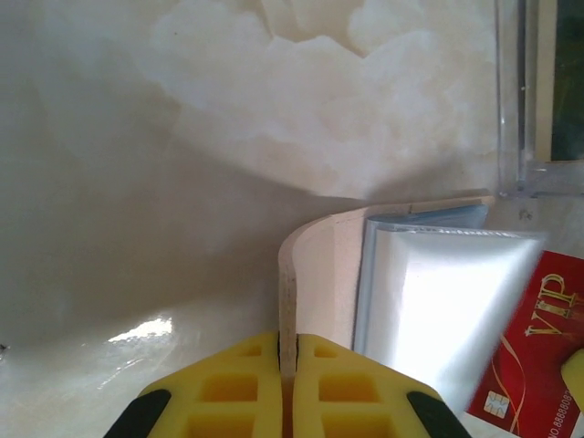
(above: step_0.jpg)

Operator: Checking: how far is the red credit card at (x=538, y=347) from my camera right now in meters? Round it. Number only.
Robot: 0.15
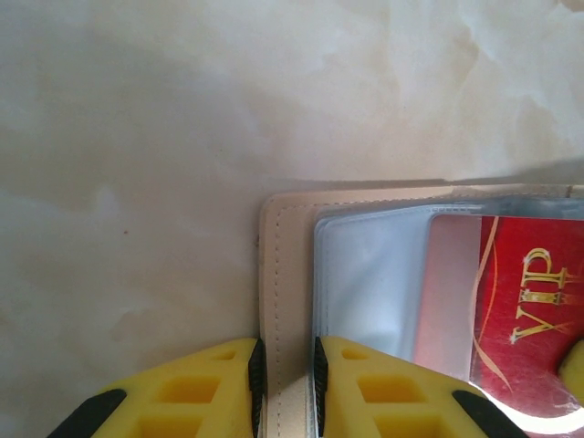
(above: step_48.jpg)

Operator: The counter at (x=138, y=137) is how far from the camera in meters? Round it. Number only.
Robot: 0.07
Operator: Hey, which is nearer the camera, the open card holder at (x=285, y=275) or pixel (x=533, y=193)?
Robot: open card holder at (x=285, y=275)
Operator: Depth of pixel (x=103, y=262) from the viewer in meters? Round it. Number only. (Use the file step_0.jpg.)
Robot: 0.09
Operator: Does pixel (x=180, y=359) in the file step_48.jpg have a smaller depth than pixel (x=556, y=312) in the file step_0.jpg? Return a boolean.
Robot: True
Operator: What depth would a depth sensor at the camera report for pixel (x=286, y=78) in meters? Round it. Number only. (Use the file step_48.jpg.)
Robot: 0.08
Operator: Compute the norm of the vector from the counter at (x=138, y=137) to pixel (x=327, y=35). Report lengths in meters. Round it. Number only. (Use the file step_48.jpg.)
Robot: 0.05
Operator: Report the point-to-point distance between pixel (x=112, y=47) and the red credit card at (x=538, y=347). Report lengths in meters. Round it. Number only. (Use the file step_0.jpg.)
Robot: 0.18
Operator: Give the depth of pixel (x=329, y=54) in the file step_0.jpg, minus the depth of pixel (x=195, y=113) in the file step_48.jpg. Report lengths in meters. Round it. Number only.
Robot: 0.04
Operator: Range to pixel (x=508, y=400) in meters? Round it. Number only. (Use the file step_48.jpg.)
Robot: 0.11
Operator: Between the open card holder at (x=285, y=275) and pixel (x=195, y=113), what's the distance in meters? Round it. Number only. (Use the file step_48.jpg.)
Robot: 0.04
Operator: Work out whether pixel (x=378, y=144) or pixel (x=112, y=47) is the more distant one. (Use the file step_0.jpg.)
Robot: pixel (x=378, y=144)
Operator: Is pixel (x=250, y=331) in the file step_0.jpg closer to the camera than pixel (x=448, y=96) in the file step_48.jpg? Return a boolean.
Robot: False
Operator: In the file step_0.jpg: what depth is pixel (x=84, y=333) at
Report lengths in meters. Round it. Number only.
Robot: 0.10
